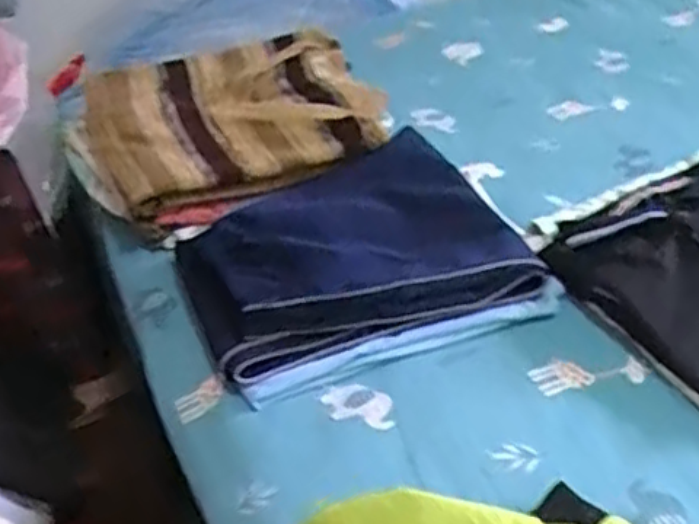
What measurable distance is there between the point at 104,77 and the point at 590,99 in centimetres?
56.3

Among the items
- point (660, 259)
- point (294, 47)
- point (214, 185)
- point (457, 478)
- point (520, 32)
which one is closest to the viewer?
point (457, 478)

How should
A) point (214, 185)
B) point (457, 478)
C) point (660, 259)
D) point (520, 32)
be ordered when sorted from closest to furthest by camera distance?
point (457, 478) → point (660, 259) → point (214, 185) → point (520, 32)

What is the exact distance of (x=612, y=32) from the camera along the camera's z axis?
1.17 m

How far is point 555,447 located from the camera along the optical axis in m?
0.66

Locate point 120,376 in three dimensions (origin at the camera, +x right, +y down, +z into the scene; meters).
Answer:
(-0.282, 0.141, 1.071)

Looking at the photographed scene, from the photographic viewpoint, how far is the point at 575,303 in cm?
76.7

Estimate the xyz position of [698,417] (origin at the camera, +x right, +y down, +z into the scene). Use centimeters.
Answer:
(27.0, 12.0, 67.2)

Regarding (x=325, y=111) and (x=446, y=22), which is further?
(x=446, y=22)

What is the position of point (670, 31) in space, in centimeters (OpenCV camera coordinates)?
(43.1, -31.0, 116.4)

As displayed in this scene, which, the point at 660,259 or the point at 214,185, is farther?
the point at 214,185

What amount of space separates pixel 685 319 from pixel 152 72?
60.5cm

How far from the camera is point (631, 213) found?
80.2 centimetres

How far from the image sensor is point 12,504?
2.431 ft

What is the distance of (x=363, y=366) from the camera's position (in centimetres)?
74.8

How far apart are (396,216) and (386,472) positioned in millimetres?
273

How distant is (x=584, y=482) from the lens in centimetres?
62.9

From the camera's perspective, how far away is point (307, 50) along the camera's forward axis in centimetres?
95.2

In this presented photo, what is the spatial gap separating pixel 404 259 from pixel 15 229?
395 mm

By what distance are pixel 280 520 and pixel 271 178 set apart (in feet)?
1.20

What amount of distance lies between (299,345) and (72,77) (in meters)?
0.57

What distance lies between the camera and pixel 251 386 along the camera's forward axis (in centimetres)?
72.7

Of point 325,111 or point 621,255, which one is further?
point 325,111
